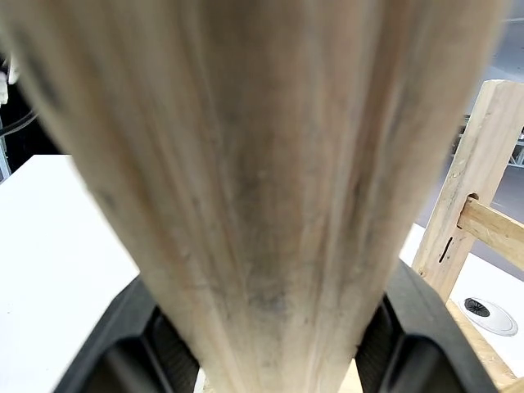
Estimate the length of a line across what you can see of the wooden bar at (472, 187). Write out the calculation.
Real size ≈ 4.6 cm
Opposite edges: (446, 177), (493, 196)
Size in pixels = √((493 - 446)² + (196 - 177)²) = 51 px
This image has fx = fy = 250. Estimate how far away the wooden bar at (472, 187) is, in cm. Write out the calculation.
Depth = focal length × real size / size in pixels = 250 × 4.6 / 51 = 22.5 cm
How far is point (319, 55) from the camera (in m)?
0.05
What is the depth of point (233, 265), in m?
0.06
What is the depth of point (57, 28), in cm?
4.6
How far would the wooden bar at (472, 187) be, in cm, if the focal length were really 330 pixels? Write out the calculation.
Depth = focal length × real size / size in pixels = 330 × 4.6 / 51 = 29.8 cm
